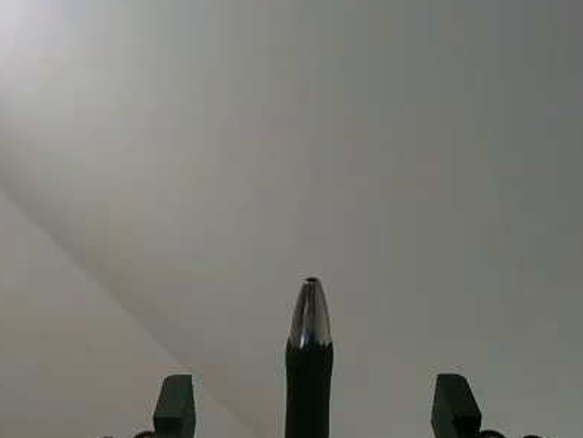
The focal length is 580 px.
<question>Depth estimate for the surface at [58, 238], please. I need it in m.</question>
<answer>about 0.94 m</answer>
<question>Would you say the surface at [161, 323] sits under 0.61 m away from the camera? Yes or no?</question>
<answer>no</answer>
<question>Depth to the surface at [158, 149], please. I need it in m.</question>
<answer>about 0.62 m</answer>
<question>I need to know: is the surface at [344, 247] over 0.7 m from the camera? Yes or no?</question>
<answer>no</answer>
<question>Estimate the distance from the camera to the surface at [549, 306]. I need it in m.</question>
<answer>about 0.43 m</answer>
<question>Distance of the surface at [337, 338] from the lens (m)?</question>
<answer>about 0.63 m</answer>
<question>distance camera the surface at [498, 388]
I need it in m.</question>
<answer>about 0.51 m</answer>
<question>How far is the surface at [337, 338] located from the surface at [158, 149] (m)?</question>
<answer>about 0.28 m</answer>
